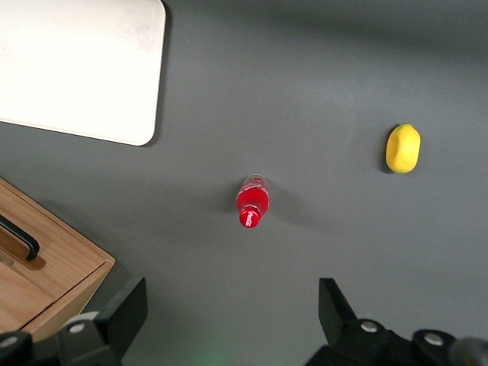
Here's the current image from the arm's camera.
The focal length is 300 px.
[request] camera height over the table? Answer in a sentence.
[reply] The camera is 0.563 meters above the table.
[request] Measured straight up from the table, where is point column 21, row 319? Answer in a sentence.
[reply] Measured up from the table, point column 21, row 319 is at 0.230 meters.
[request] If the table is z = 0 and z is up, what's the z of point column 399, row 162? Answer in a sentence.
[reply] Relative to the table, the height of point column 399, row 162 is 0.047 meters.
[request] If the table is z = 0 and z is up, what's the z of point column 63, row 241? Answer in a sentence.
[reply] Measured up from the table, point column 63, row 241 is at 0.049 meters.
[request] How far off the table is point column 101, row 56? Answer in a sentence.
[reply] Relative to the table, the height of point column 101, row 56 is 0.000 meters.
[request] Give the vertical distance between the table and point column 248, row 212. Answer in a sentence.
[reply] Relative to the table, the height of point column 248, row 212 is 0.186 meters.
